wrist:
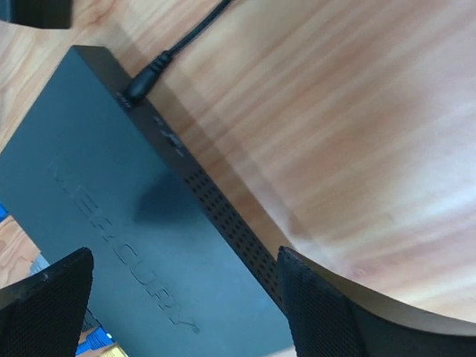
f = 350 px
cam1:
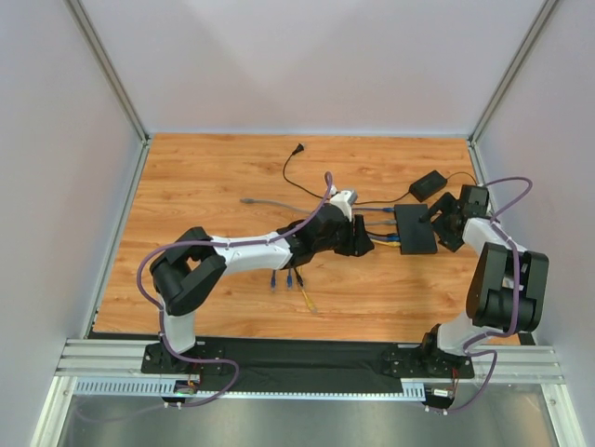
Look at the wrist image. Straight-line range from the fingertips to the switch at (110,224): 43 millimeters.
